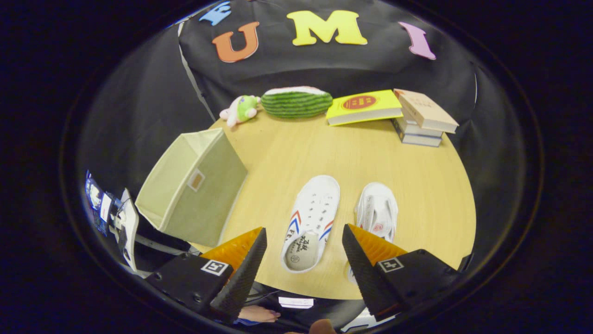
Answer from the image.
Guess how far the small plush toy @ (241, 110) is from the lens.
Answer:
The distance between the lens and the small plush toy @ (241, 110) is 57.1 centimetres.
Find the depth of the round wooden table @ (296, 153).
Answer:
Relative to the camera, the round wooden table @ (296, 153) sits at a depth of 45.6 centimetres.
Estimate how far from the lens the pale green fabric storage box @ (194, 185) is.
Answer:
Looking through the camera, the pale green fabric storage box @ (194, 185) is about 23.1 centimetres away.
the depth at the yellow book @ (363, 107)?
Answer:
Measured from the camera, the yellow book @ (363, 107) is 45.1 centimetres away.
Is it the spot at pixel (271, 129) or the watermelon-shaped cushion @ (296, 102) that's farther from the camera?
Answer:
Seen from the camera, of the spot at pixel (271, 129) and the watermelon-shaped cushion @ (296, 102) the further one is the spot at pixel (271, 129).
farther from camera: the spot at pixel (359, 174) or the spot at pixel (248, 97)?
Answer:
Given the spot at pixel (359, 174) and the spot at pixel (248, 97), the farther one from the lens is the spot at pixel (248, 97).
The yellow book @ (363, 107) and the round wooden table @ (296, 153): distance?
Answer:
Between the yellow book @ (363, 107) and the round wooden table @ (296, 153), the distance is 30.3 centimetres.
